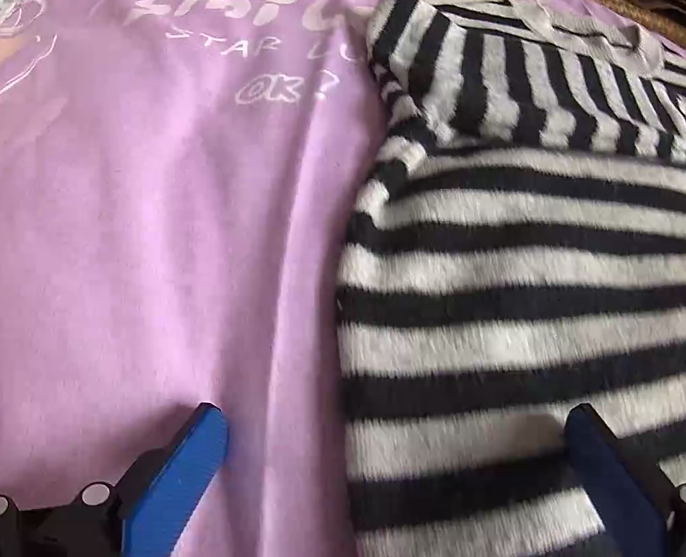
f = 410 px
Work out how far the spot at pixel (419, 34) is from the spot at pixel (454, 369). Give it in cm.
22.1
Give the depth of the spot at pixel (419, 34) relative to the camera. Give it in cm.
23.3
distance from camera to the spot at pixel (656, 470)? Give it in cm.
6.3
What depth would a depth sensor at the camera report for the spot at pixel (562, 543)? Give it in cm.
8.3
